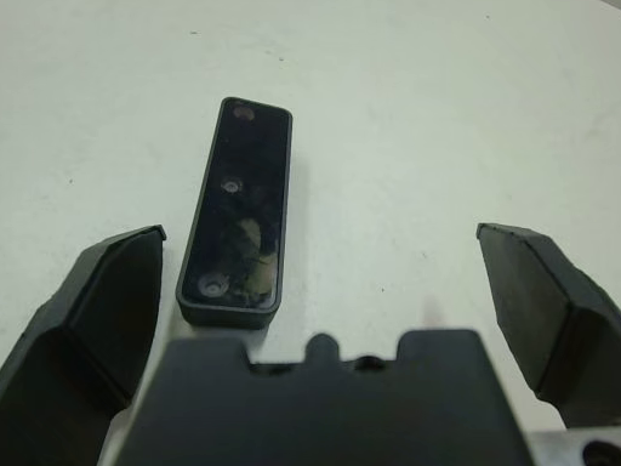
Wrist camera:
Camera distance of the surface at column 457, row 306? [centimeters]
Depth: 13.4 cm.
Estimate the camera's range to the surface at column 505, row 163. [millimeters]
Its depth is about 189 mm.
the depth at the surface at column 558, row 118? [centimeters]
Roughly 23.1 cm.
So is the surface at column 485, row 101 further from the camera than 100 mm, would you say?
Yes
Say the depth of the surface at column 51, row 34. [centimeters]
Estimated at 17.2 cm.
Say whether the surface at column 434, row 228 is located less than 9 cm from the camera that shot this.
No
